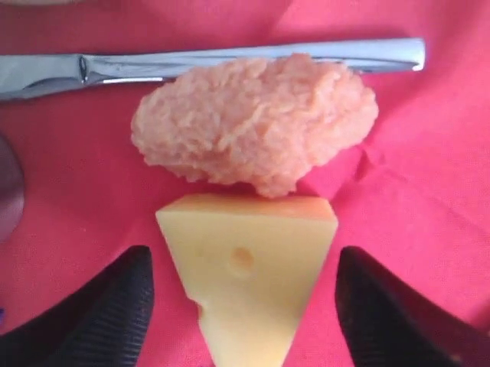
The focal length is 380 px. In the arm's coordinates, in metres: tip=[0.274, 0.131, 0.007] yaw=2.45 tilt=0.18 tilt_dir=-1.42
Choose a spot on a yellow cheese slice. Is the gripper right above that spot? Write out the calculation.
Yellow cheese slice: pixel (249, 254)
Spot straight below the gripper: (248, 274)
Gap right in the image ≈ 0.001 m
Gap up in the image ≈ 0.013 m
Image right, in the arm's axes = (cos(yaw), sin(yaw)) = (cos(2.45), sin(2.45)) = (-0.770, 0.638)
Image up, in the arm's axes = (-sin(yaw), cos(yaw)) = (-0.638, -0.770)
Move = gap right * image right + gap up * image up = 0.001 * (-0.770, 0.638) + 0.013 * (-0.638, -0.770) = (-0.009, -0.009) m
Target = tip + move = (0.274, 0.131) + (-0.009, -0.009) = (0.265, 0.122) m
Length of the move = sqrt((-0.009)^2 + (-0.009)^2) = 0.013 m
Lined up (within 0.02 m)? 0.013 < 0.02, so yes
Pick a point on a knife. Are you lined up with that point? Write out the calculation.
Knife: pixel (27, 76)
Spot straight below the gripper: (248, 274)
Gap right in the image ≈ -0.083 m
Gap up in the image ≈ 0.059 m
Image right, in the arm's axes = (cos(yaw), sin(yaw)) = (cos(2.45), sin(2.45)) = (-0.770, 0.638)
Image up, in the arm's axes = (-sin(yaw), cos(yaw)) = (-0.638, -0.770)
Move = gap right * image right + gap up * image up = -0.083 * (-0.770, 0.638) + 0.059 * (-0.638, -0.770) = (0.026, -0.098) m
Target = tip + move = (0.274, 0.131) + (0.026, -0.098) = (0.300, 0.033) m
Length of the move = sqrt(0.026^2 + (-0.098)^2) = 0.101 m
Lined up (within 0.02 m)? 0.101 >= 0.02, so no
